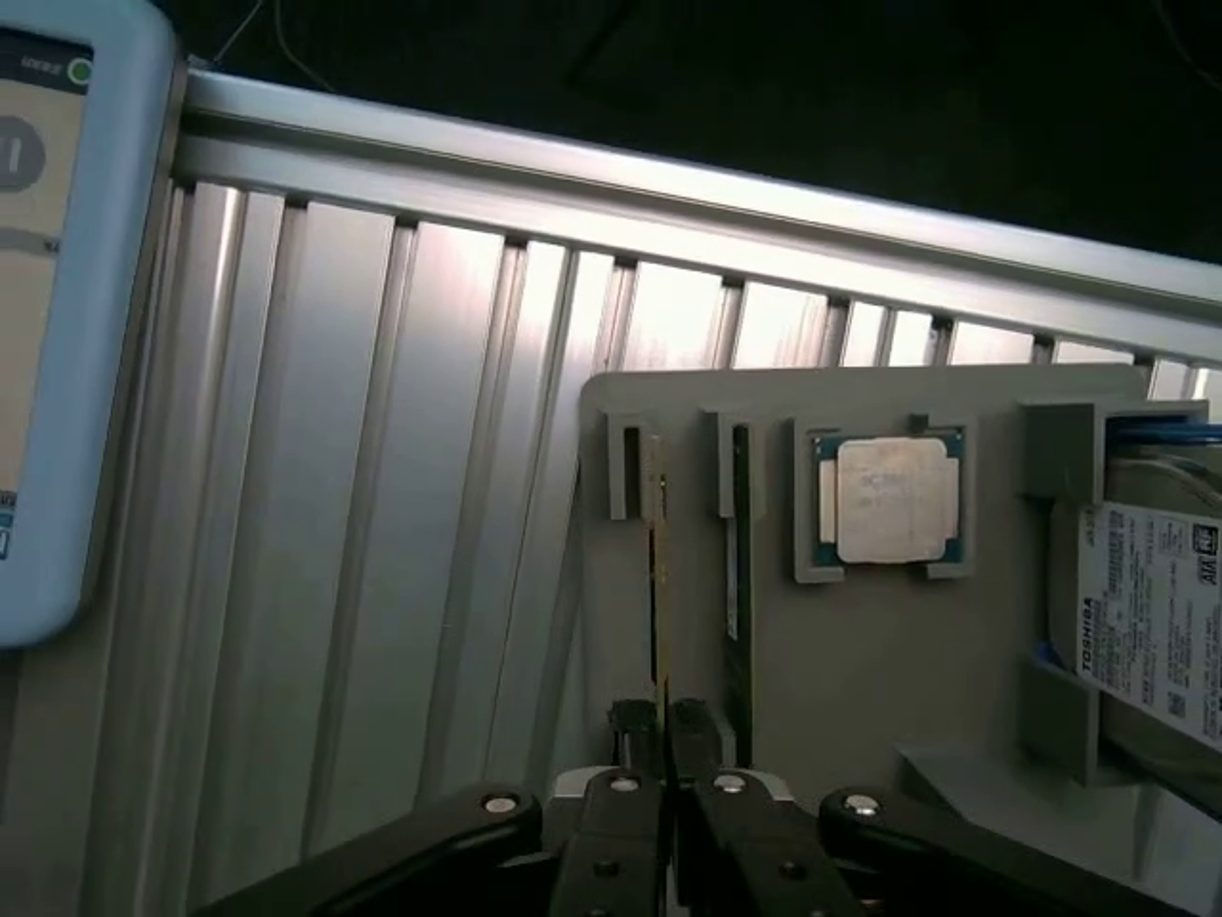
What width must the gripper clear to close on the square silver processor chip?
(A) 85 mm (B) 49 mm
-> (B)
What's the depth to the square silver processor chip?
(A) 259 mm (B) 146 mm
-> (A)
